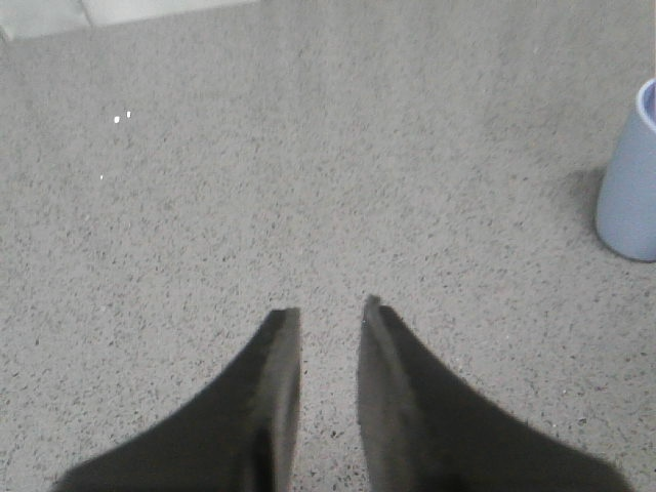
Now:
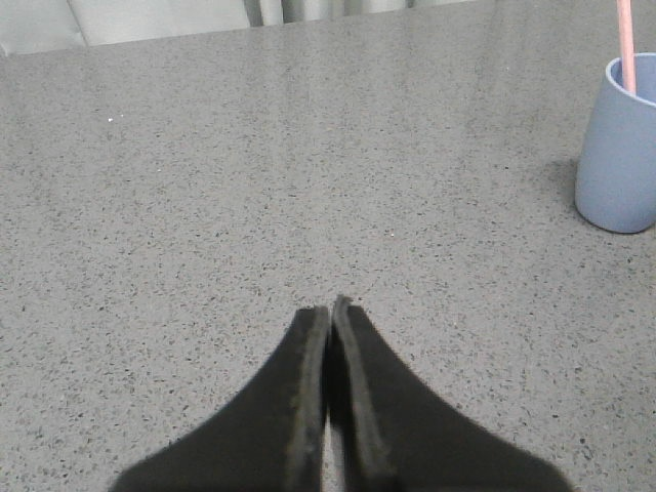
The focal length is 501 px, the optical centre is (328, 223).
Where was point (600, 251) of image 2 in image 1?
[616, 282]
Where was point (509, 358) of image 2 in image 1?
[513, 407]
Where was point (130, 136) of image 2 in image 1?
[137, 140]
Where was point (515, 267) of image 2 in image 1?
[526, 300]
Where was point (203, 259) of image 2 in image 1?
[210, 288]
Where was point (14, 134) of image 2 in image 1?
[22, 138]
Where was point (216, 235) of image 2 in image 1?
[223, 259]
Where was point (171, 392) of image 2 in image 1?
hidden
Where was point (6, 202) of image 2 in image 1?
[17, 219]
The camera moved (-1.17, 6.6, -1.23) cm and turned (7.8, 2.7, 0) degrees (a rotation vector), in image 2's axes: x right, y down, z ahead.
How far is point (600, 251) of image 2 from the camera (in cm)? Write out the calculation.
Same point in image 1: (616, 282)
Lens distortion: small
Without the rotation = (616, 282) rotated by (-7.8, -2.7, 0) degrees = (592, 350)
Shift in y = 350 − 251 = 99 px
Pixels from centre = 350 − 223 = 127 px
Depth = (focal length × move down − pixels from centre × move ahead) / shift = (501 × 6.6 − 127 × (-1.23)) / 99 = (3306.6 − (-156.21)) / 99 = 3462.81 / 99 = 35.0 cm
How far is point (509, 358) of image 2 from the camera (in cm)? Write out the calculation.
Same point in image 1: (513, 407)
Lens distortion: small
Without the rotation = (513, 407) rotated by (-7.8, -2.7, 0) degrees = (497, 485)
Shift in y = 485 − 358 = 127 px
Pixels from centre = 485 − 223 = 262 px
Depth = (focal length × move down − pixels from centre × move ahead) / shift = (501 × 6.6 − 262 × (-1.23)) / 127 = (3306.6 − (-322.26)) / 127 = 3628.86 / 127 = 28.6 cm
